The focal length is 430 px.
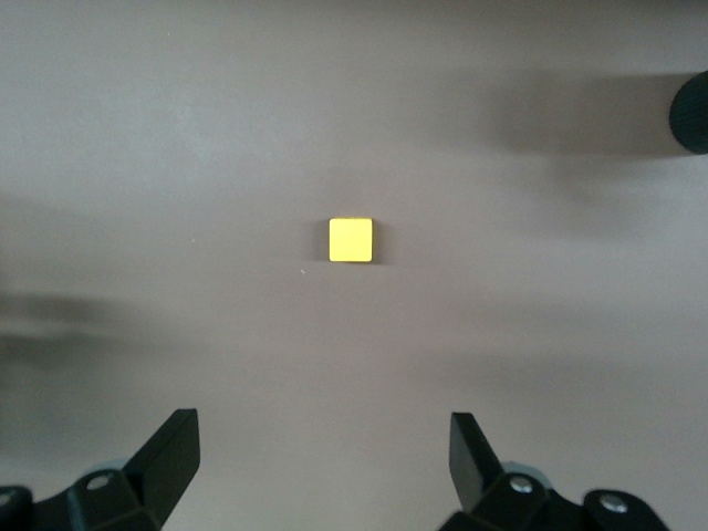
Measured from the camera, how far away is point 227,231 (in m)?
0.549

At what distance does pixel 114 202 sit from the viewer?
0.549m

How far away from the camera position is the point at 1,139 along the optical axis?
1.779 feet

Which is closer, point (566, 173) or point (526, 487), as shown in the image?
point (526, 487)

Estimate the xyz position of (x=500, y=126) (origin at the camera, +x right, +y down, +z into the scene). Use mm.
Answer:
(175, -171, 518)

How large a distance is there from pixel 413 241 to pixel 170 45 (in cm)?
38.2

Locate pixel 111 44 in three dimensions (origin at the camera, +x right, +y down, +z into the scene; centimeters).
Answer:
(-30.2, -27.3, 52.0)

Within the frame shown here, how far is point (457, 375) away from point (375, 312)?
13.8cm

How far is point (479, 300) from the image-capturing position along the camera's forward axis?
55.0 centimetres

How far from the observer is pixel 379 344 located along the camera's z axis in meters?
0.564

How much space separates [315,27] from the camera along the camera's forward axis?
0.509 meters

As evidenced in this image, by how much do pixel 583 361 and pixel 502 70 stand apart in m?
0.382

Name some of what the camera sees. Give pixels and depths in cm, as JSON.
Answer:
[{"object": "block", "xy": [351, 239], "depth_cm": 50.0}]

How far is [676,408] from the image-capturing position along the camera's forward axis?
0.562 meters

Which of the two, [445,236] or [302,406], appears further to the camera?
[302,406]

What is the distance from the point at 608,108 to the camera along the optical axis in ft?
1.676

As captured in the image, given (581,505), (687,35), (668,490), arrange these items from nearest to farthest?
(581,505) → (687,35) → (668,490)

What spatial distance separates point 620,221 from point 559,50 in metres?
0.221
